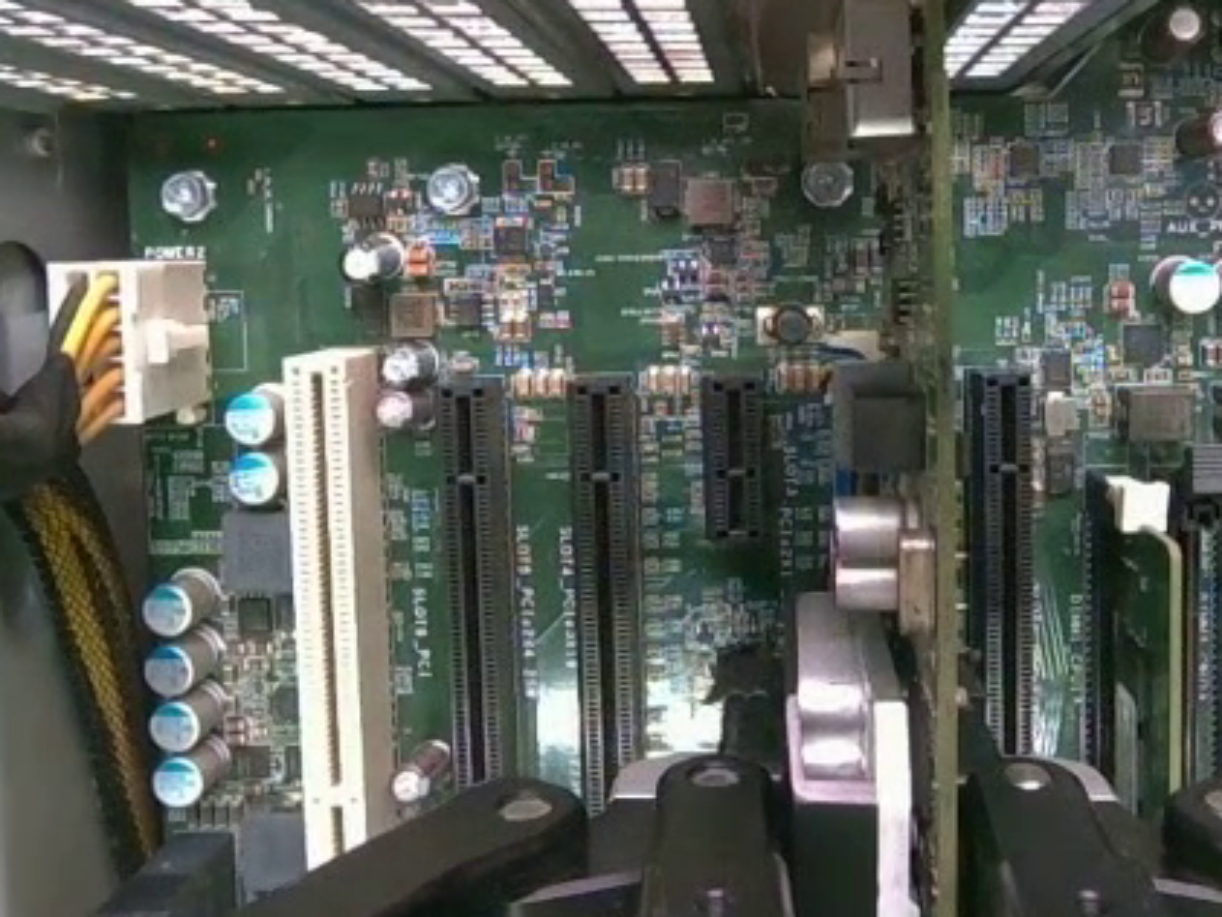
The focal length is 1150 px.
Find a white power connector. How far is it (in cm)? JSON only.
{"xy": [161, 291], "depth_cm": 16.6}
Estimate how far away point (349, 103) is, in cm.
17.7
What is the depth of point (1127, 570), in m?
0.168
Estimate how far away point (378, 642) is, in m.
0.178
